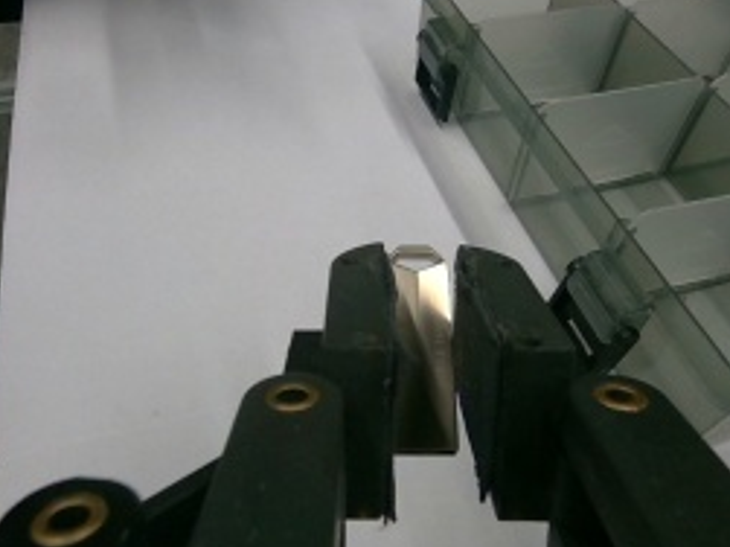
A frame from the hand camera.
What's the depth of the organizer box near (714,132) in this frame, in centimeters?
~20.5 cm
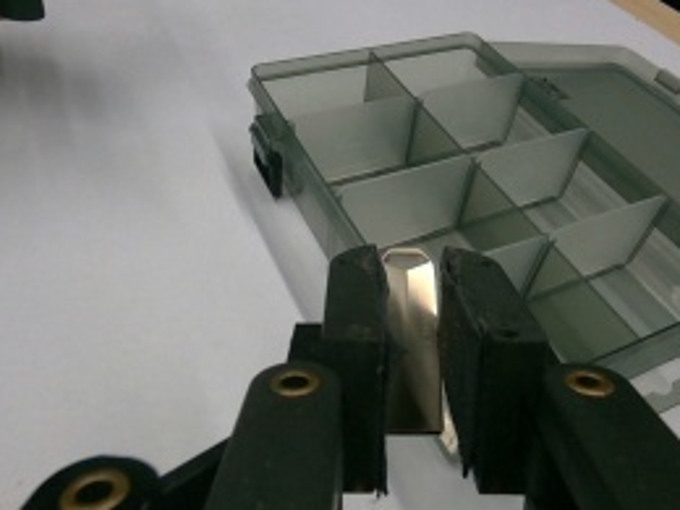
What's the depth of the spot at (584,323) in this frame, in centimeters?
~19.8 cm
